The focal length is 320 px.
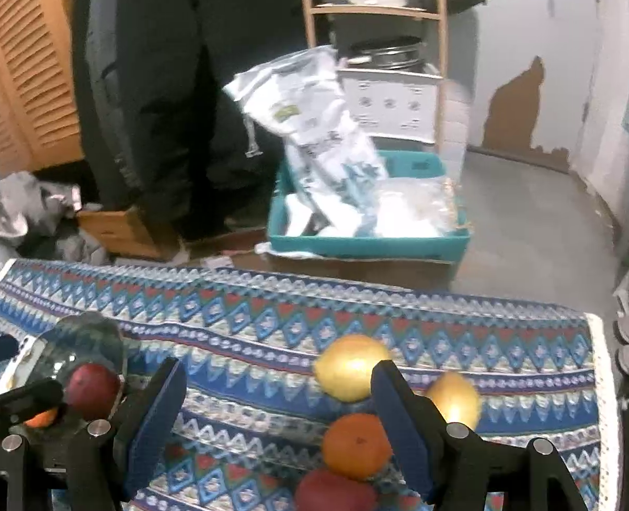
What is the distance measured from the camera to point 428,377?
34.0cm

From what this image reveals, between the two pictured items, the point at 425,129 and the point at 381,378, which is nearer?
the point at 381,378

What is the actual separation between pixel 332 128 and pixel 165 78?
326 mm

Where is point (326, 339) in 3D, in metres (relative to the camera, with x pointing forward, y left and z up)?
(0.377, -0.015, -0.099)

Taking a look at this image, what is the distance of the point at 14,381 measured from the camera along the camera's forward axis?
321 mm

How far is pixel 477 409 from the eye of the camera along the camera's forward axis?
265 mm

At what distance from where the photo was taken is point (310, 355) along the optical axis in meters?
0.366

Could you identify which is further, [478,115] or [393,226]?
[478,115]

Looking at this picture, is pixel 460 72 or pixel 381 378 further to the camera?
pixel 460 72

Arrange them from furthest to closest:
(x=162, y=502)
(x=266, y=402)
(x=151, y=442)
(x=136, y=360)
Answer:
(x=136, y=360), (x=266, y=402), (x=162, y=502), (x=151, y=442)

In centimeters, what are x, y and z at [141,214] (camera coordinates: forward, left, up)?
(84.1, 49.7, 12.8)

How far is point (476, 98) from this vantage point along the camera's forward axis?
4.145 feet

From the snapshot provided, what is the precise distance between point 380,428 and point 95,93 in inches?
29.08

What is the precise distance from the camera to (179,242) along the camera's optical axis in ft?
3.331

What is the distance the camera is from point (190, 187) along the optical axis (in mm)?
637

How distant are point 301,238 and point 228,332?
207 millimetres

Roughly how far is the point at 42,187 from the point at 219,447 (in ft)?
3.483

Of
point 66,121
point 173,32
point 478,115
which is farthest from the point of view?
point 478,115

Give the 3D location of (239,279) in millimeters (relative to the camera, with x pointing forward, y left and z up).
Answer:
(423, 101, -32)

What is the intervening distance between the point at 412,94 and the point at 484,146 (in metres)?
1.069

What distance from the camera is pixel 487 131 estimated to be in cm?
136.3

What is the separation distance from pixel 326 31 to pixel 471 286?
2.753ft

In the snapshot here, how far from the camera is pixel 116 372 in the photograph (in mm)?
317
